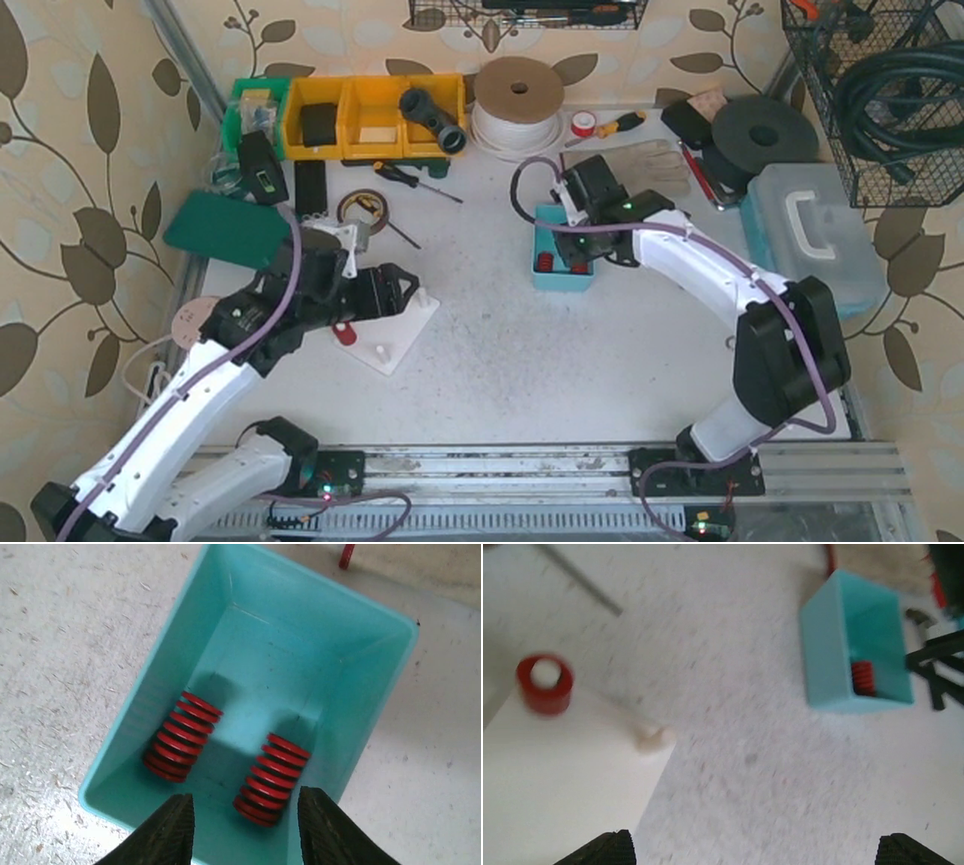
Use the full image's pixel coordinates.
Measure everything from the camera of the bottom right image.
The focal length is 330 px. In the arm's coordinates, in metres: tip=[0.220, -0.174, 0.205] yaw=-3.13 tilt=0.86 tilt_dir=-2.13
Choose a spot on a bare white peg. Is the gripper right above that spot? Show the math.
Bare white peg: pixel (667, 736)
Going straight down, the gripper lands at: (629, 831)
Error right in the image ≈ 0.006 m
Error up in the image ≈ 0.063 m
Image right, in the arm's axes = (cos(yaw), sin(yaw)) = (cos(-3.13), sin(-3.13)) = (-1.000, -0.012)
Image up, in the arm's axes = (-sin(yaw), cos(yaw)) = (0.012, -1.000)
Move = error right · image right + error up · image up = 0.006 · (-1.000, -0.012) + 0.063 · (0.012, -1.000) = (-0.005, -0.063) m
Target = tip + move = (0.220, -0.174) + (-0.005, -0.063) = (0.215, -0.237) m
Length of the move = √((-0.005)² + (-0.063)²) = 0.063 m
Lined up (within 0.02 m)? 0.063 ≥ 0.02, so no
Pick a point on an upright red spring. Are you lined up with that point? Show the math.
Upright red spring: pixel (544, 684)
Going straight down, the gripper lands at: (629, 831)
Error right in the image ≈ -0.067 m
Error up in the image ≈ 0.086 m
Image right, in the arm's axes = (cos(yaw), sin(yaw)) = (cos(-3.13), sin(-3.13)) = (-1.000, -0.012)
Image up, in the arm's axes = (-sin(yaw), cos(yaw)) = (0.012, -1.000)
Move = error right · image right + error up · image up = -0.067 · (-1.000, -0.012) + 0.086 · (0.012, -1.000) = (0.068, -0.085) m
Target = tip + move = (0.220, -0.174) + (0.068, -0.085) = (0.288, -0.259) m
Length of the move = √(0.068² + (-0.085)²) = 0.109 m
Lined up (within 0.02 m)? 0.109 ≥ 0.02, so no
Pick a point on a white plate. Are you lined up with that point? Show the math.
White plate: pixel (542, 800)
Going straight down, the gripper lands at: (629, 831)
Error right in the image ≈ -0.063 m
Error up in the image ≈ 0.023 m
Image right, in the arm's axes = (cos(yaw), sin(yaw)) = (cos(-3.13), sin(-3.13)) = (-1.000, -0.012)
Image up, in the arm's axes = (-sin(yaw), cos(yaw)) = (0.012, -1.000)
Move = error right · image right + error up · image up = -0.063 · (-1.000, -0.012) + 0.023 · (0.012, -1.000) = (0.063, -0.022) m
Target = tip + move = (0.220, -0.174) + (0.063, -0.022) = (0.283, -0.196) m
Length of the move = √(0.063² + (-0.022)²) = 0.067 m
Lined up (within 0.02 m)? 0.067 ≥ 0.02, so no
